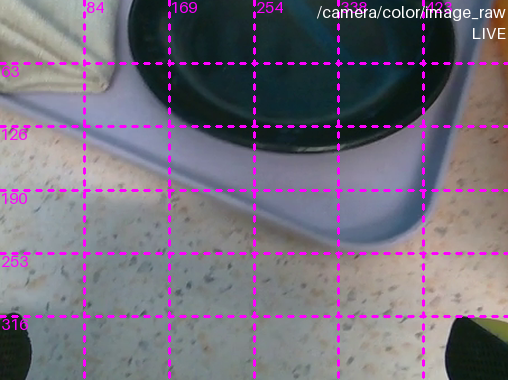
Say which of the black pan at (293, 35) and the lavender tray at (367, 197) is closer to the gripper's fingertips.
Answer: lavender tray
